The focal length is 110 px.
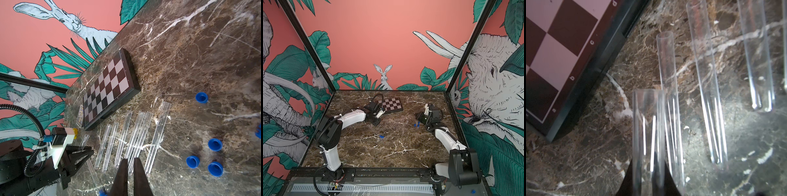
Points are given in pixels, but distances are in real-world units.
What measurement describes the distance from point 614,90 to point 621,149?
0.062m

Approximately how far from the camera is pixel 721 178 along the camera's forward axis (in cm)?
12.5

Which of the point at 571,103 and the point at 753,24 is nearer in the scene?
the point at 571,103

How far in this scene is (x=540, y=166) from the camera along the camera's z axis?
123mm

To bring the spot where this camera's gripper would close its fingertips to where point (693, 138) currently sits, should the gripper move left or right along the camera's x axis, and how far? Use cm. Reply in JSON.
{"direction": "right", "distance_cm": 4.7}

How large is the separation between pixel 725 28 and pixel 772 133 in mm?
105

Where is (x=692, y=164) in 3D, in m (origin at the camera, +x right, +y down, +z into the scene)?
(0.038, 0.066, 0.123)

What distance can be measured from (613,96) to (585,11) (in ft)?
0.235

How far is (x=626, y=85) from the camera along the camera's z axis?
113 mm

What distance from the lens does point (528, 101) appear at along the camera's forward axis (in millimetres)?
85

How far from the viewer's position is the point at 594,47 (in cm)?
8.1

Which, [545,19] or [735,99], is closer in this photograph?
[545,19]

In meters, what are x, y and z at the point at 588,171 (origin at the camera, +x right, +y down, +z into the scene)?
(-0.080, 0.080, 0.124)

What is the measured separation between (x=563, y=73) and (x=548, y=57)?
0.018 metres

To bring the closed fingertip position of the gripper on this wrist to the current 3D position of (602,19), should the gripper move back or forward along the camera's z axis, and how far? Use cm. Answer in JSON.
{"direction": "back", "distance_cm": 1.8}

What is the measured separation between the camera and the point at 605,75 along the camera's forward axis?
0.112 meters

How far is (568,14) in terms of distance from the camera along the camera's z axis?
7.8 centimetres

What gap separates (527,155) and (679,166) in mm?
184

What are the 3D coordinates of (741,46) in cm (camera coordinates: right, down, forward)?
(7.9, -4.5, 11.0)

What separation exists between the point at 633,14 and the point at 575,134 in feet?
0.438

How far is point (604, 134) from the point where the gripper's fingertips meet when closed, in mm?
54

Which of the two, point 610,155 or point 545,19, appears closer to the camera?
point 545,19

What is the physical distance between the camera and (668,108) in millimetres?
116

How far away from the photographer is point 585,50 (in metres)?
0.081

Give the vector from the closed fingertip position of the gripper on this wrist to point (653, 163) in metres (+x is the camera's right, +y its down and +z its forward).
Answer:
(0.008, -0.006, -0.020)
